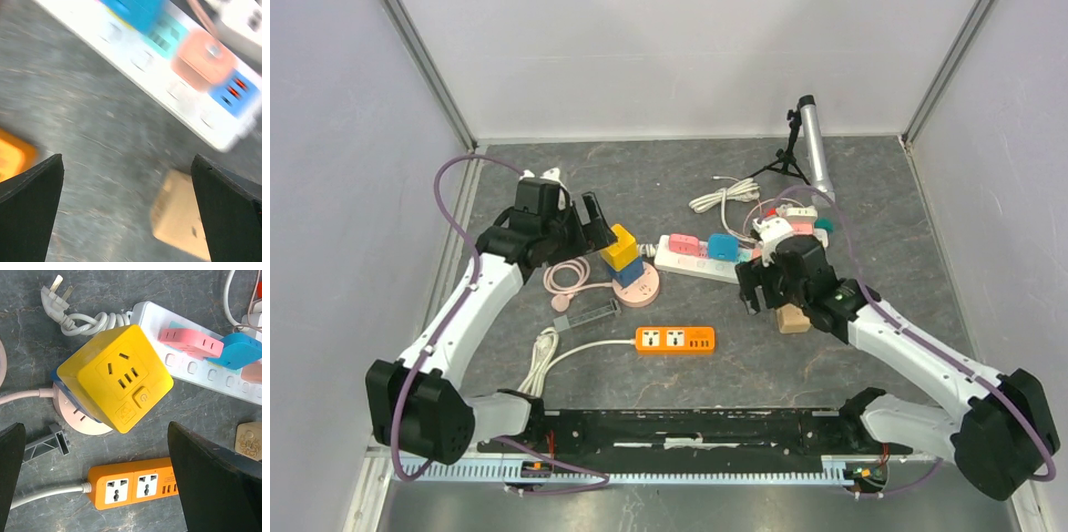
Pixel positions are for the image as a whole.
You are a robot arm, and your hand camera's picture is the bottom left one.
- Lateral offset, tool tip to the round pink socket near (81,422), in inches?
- Probably 0.7 in left.
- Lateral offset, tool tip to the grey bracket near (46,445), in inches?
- Probably 2.3 in left.
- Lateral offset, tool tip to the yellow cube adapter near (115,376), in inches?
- Probably 0.6 in right.
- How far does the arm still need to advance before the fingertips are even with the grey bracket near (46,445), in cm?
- 6.4 cm or so.
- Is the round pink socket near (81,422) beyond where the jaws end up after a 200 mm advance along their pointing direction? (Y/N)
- N
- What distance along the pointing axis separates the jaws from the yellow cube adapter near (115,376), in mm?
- 39 mm or so.
